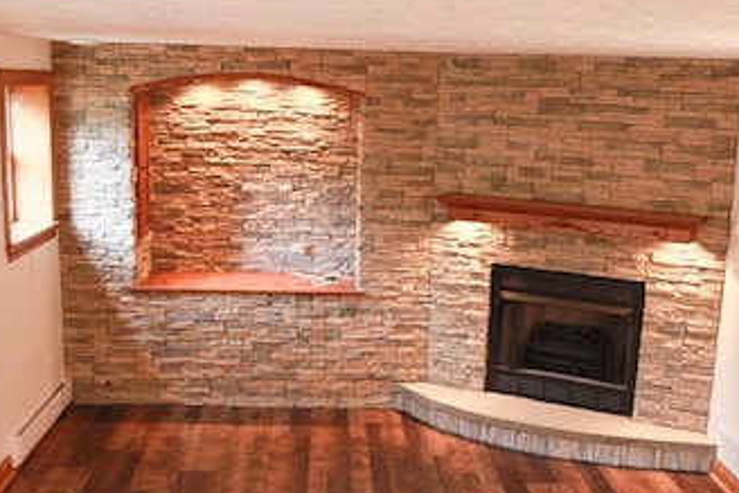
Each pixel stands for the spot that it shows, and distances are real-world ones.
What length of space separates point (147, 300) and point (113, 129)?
1.10 metres

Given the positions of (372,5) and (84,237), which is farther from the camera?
(84,237)

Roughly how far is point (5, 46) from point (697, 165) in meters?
3.79

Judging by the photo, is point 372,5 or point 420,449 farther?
point 420,449

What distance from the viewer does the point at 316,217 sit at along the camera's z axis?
22.9ft

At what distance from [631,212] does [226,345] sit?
273cm

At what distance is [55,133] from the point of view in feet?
20.8

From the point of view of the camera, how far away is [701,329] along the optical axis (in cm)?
572

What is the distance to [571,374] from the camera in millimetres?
6221

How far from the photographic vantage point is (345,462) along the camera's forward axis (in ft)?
18.7

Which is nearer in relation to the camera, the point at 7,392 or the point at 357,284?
the point at 7,392

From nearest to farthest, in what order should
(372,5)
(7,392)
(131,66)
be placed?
(372,5) < (7,392) < (131,66)

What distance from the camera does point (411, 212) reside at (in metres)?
6.44

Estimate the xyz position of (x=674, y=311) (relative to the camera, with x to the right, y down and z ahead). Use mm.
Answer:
(1779, 381, 5782)

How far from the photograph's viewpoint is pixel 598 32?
289 cm

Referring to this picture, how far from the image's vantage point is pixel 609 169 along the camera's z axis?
5844mm

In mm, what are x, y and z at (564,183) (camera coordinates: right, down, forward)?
(1158, -371, 5964)

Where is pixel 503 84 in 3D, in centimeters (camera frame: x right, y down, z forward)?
(81, -97, 608)

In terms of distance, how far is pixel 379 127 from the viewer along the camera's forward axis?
635cm

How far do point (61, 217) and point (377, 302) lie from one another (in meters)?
2.07

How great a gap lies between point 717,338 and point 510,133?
1714 mm

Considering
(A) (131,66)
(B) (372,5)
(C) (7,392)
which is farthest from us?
(A) (131,66)

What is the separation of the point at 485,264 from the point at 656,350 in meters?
1.18
